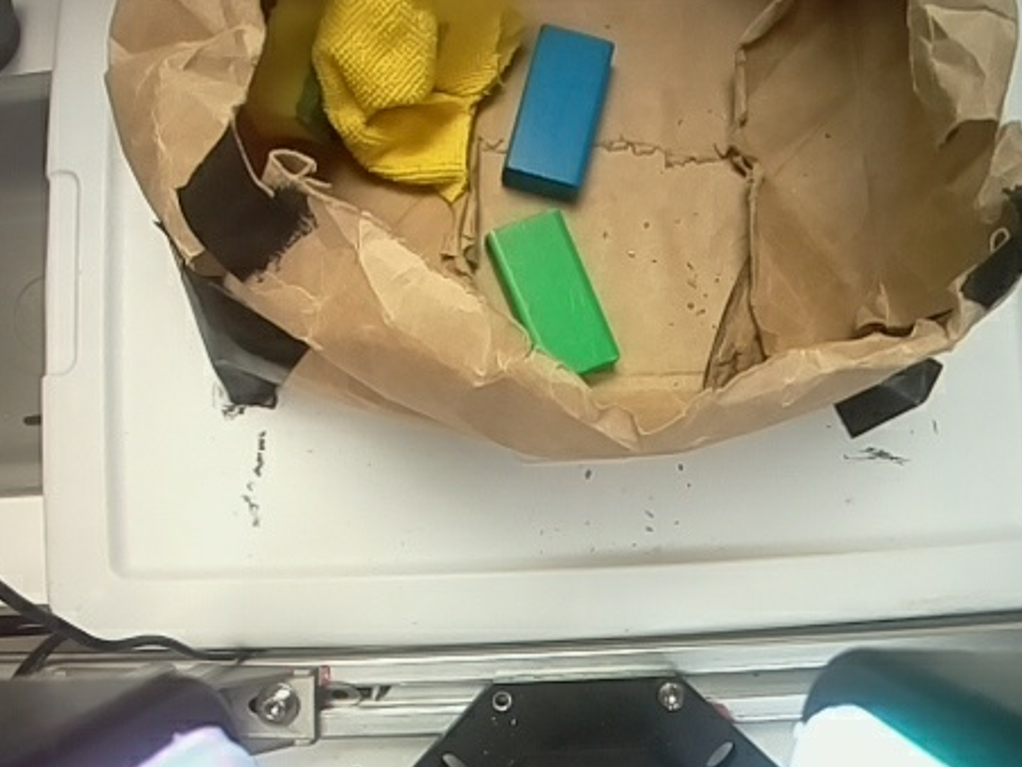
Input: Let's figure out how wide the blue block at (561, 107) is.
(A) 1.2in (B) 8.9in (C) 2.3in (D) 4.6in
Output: (A) 1.2in
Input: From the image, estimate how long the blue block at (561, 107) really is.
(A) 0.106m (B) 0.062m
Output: (B) 0.062m
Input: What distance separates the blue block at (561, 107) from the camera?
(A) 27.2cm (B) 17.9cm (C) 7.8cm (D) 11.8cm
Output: (A) 27.2cm
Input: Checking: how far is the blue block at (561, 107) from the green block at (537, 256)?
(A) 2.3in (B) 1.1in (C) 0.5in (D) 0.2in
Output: (A) 2.3in
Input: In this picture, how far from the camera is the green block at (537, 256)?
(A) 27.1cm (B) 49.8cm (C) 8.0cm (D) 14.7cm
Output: (A) 27.1cm
